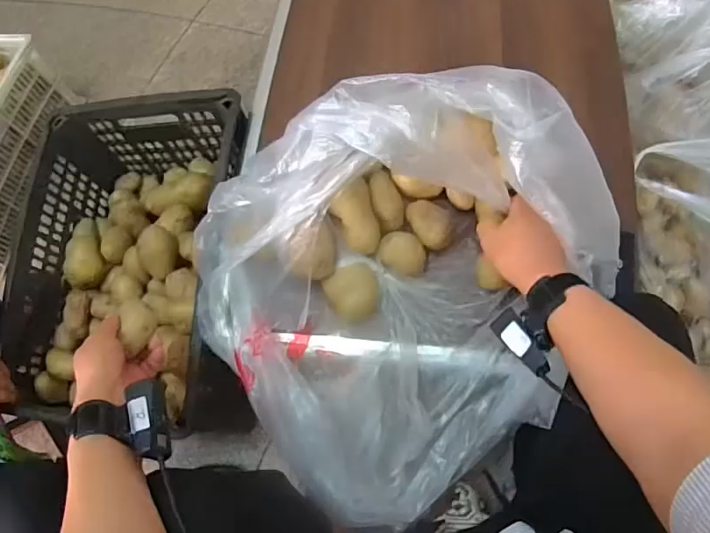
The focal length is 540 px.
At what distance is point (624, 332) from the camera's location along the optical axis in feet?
1.313

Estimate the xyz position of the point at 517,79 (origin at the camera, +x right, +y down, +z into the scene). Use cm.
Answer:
(15.3, -18.3, 48.1)

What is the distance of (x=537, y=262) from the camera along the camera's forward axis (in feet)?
1.757

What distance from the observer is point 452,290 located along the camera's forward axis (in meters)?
0.648

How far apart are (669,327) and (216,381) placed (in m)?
0.737

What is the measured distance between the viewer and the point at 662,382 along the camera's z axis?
351 mm

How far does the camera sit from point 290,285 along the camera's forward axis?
622 mm

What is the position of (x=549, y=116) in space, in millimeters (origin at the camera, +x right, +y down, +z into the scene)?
(183, -148, 481)

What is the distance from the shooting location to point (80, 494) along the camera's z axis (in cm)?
36.3

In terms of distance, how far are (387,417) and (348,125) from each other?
0.327m

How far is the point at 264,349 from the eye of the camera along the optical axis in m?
0.617

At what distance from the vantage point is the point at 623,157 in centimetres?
71.2

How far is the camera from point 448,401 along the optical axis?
60.4 cm

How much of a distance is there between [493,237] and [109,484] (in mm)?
453

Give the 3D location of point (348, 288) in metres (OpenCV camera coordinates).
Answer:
(-0.008, 0.027, 0.647)
